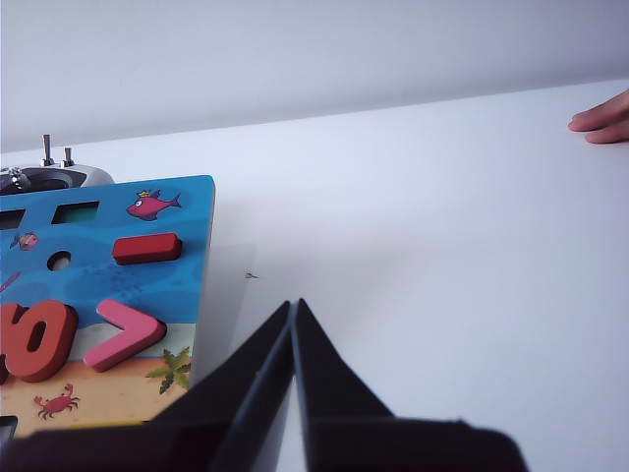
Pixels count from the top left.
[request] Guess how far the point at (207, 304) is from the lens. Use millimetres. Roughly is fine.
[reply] Around 273 mm
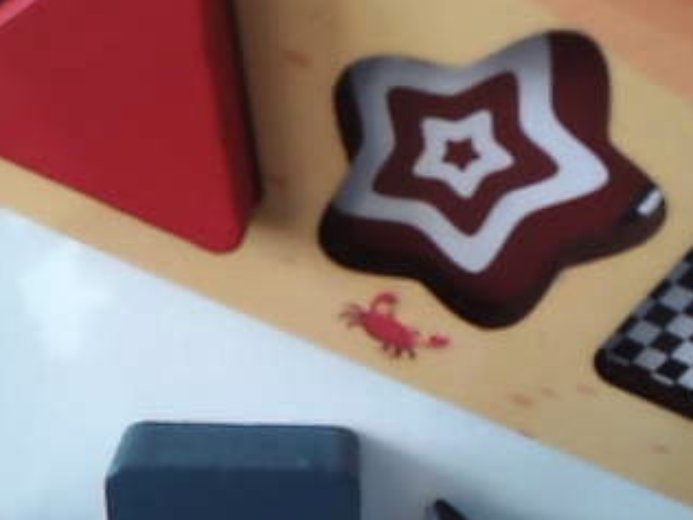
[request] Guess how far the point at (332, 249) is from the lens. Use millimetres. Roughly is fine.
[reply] Around 109 mm
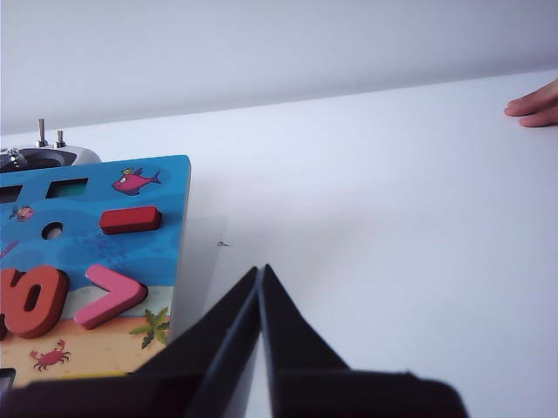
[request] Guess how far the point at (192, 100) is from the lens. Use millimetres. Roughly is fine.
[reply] Around 560 mm
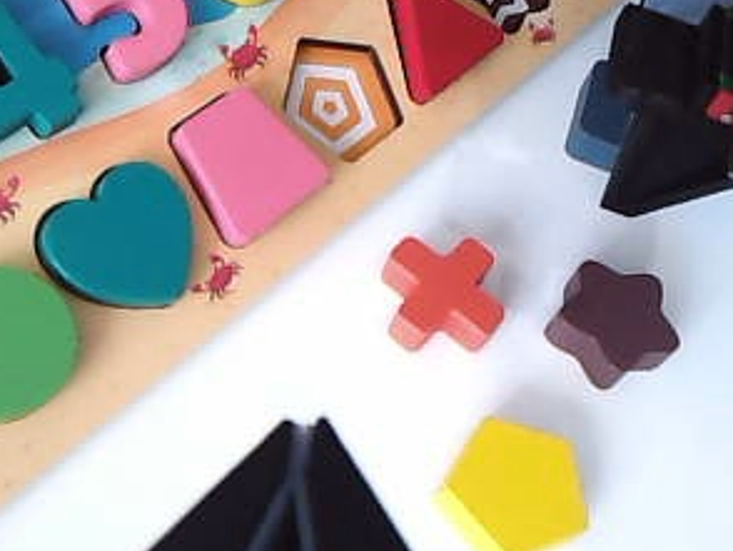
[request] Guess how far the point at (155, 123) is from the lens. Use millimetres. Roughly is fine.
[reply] Around 274 mm
